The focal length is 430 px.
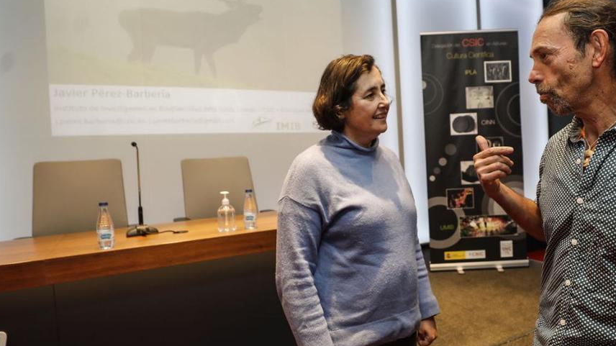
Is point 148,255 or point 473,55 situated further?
point 473,55

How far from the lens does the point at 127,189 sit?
3611 mm

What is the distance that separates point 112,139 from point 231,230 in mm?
1745

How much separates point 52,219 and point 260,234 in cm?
150

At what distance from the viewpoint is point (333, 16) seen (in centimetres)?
414

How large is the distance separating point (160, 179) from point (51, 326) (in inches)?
71.3

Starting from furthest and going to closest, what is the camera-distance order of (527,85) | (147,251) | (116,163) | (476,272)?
(527,85) → (476,272) → (116,163) → (147,251)

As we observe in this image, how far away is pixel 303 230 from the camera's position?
109 centimetres

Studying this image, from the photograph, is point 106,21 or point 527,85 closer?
point 106,21

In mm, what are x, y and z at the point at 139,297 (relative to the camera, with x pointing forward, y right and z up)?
(2073, -765, -575)

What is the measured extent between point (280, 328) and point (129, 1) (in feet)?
8.94

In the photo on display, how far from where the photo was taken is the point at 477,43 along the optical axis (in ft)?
12.9

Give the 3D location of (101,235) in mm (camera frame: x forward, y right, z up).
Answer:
(2008, -904, -278)

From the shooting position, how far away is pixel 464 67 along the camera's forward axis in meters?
3.94

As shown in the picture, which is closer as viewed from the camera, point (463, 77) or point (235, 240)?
point (235, 240)

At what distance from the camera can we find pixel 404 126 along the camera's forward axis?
4.53 meters

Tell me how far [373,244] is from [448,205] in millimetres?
3060

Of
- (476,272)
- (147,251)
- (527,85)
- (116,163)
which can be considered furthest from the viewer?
(527,85)

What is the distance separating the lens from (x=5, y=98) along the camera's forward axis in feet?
10.7

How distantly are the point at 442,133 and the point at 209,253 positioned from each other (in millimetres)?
2672

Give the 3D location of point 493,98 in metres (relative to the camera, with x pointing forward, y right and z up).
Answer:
(3.90, 1.77, 0.71)

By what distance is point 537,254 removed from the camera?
4.45 meters

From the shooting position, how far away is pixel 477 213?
3.92 m
